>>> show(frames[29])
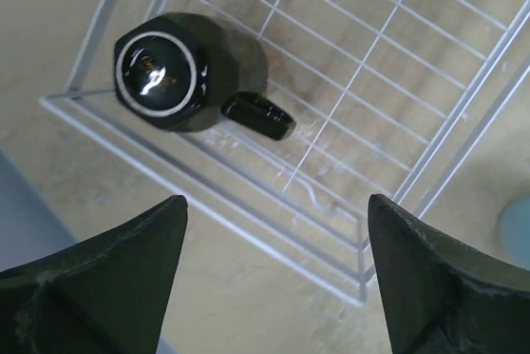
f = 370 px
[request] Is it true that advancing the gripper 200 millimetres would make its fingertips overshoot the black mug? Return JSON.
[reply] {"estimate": true}
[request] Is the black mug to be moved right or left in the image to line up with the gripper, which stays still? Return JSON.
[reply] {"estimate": "right"}
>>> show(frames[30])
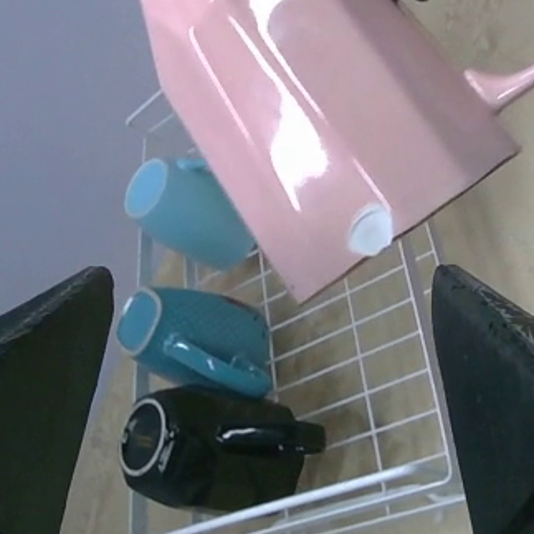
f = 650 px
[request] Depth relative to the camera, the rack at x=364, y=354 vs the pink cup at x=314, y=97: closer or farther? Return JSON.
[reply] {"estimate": "farther"}
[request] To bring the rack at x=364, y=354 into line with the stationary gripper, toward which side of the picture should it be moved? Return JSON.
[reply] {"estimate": "left"}
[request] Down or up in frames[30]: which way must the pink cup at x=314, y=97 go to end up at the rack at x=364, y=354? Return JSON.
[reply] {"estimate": "down"}
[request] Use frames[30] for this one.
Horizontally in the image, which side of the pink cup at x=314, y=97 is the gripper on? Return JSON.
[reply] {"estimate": "left"}
